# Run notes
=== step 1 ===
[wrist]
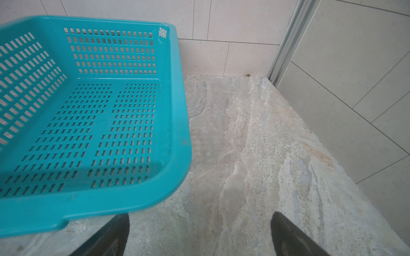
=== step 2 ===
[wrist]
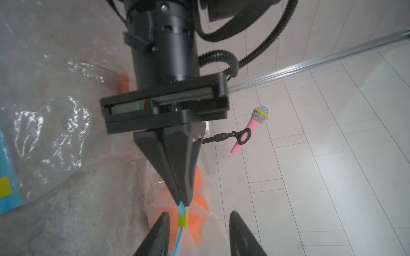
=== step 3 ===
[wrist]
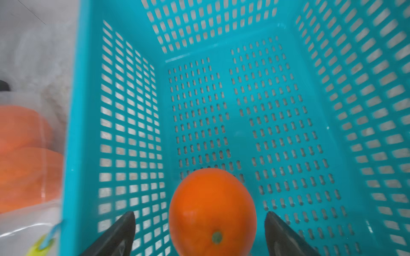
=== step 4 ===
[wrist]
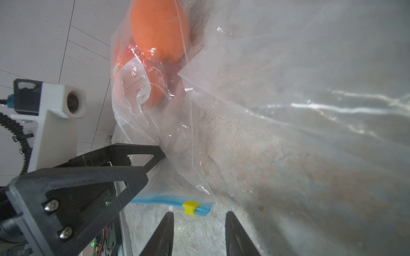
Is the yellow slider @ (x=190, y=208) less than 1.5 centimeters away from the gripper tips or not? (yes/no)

No.

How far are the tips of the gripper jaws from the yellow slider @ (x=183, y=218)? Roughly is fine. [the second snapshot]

6 centimeters.

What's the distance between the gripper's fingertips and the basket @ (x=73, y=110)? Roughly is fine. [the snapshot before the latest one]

12 centimeters.

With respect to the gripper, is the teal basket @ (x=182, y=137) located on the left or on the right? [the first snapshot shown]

Left.

